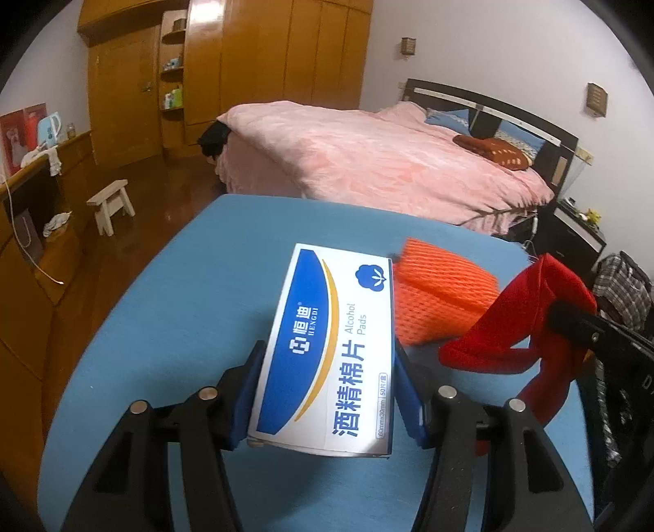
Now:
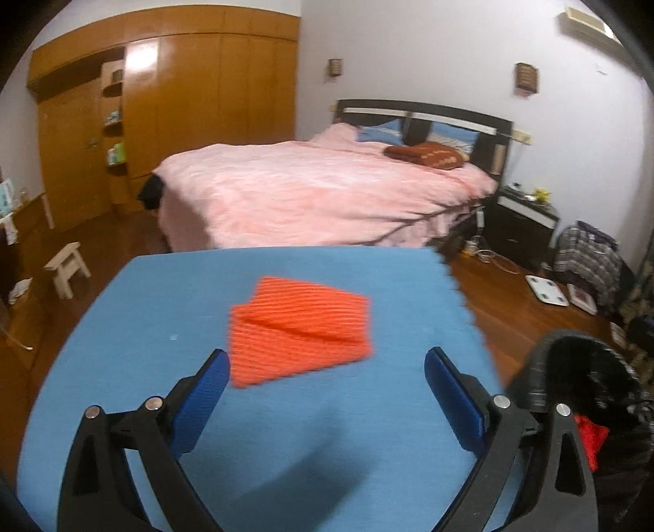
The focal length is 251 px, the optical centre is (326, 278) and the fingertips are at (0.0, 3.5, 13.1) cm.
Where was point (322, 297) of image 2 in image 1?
[469, 269]
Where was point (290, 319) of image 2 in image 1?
[446, 285]
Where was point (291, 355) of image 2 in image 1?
[445, 319]
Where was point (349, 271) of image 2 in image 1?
[465, 249]
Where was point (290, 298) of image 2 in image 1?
[444, 265]
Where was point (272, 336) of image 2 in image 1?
[429, 299]
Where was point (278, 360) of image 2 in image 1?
[433, 323]
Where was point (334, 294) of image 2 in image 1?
[475, 268]
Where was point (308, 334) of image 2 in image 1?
[461, 302]
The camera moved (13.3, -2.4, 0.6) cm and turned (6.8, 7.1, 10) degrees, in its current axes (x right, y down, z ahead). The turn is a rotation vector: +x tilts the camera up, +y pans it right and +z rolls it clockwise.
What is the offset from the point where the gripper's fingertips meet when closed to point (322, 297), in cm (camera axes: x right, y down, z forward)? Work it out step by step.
In image 1: (469, 269)
Lens distortion: too large to triangulate
Depth ~ 26.5 cm
Right of the camera = (x - centre x) * depth / focal length = (322 - 326) * 26.5 / 251 = -0.4 cm
Down from the camera = (y - centre y) * depth / focal length = (297 - 278) * 26.5 / 251 = 2.0 cm
From the fingertips = (right, down, depth) - fingertips = (-0.4, 2.0, 26.5) - (0.0, 3.5, 13.1) = (-0.4, -1.5, 13.4) cm
Between the fingers? no
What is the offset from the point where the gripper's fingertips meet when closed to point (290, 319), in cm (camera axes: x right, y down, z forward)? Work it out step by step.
In image 1: (446, 285)
Lens distortion: too large to triangulate
Depth ~ 24.7 cm
Right of the camera ~ -3.7 cm
Down from the camera ~ 4.0 cm
From the fingertips = (right, down, depth) - fingertips = (-3.7, 4.0, 24.7) - (0.0, 3.5, 13.1) = (-3.7, 0.5, 11.6) cm
Between the fingers? no
